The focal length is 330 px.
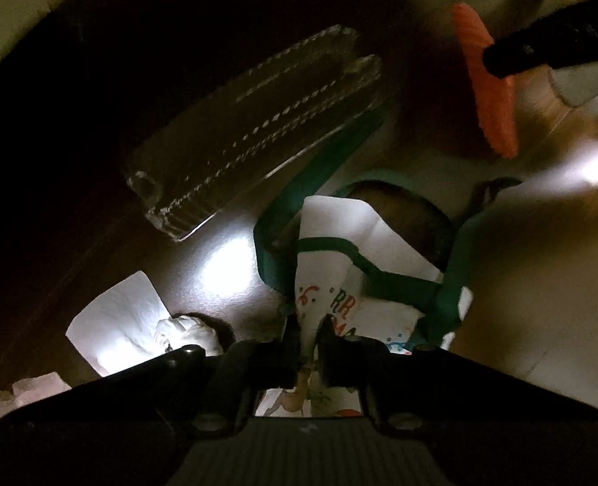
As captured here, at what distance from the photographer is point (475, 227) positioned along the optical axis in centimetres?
21.1

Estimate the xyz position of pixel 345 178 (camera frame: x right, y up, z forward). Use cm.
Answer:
(2.8, 3.9, 19.8)

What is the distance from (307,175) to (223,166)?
1.92 inches

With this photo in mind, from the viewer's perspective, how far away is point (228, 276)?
186 mm

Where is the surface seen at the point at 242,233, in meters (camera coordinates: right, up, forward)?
(-0.032, 0.005, 0.187)

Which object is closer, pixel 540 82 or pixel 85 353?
pixel 85 353

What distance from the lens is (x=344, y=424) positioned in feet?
0.196

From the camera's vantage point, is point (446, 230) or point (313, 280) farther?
point (446, 230)

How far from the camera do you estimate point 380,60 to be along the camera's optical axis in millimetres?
199

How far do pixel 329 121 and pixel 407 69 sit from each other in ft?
0.242

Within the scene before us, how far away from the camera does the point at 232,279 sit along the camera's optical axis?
18.7cm

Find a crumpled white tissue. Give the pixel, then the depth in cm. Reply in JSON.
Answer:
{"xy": [124, 326], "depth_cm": 17.1}

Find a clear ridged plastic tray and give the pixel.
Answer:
(253, 124)

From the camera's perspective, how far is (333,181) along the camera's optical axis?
0.196 m

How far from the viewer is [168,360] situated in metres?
0.089

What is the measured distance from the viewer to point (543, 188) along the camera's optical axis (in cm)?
21.9

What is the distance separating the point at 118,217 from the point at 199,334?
86 mm

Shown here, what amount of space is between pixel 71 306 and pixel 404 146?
0.240 metres
